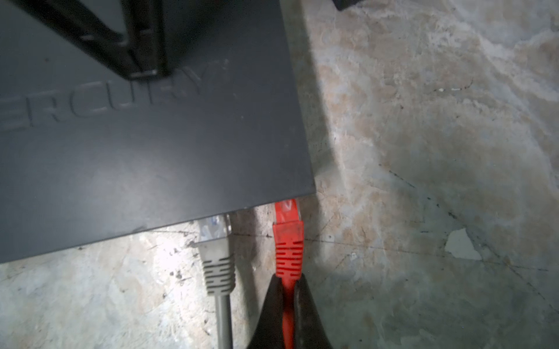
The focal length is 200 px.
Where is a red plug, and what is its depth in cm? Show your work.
Location: (288, 226)
Endpoints: (276, 274), (301, 273)
Size in the image = sqrt((301 - 276)^2 + (274 - 273)^2) = 25 px
Physical size ≈ 1.1 cm
Distance from the camera = focal length * physical size / size in the image = 200 * 1.1 / 25 = 8.8 cm
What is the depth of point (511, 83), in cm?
11.2
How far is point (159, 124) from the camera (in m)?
0.08
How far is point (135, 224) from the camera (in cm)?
7.7
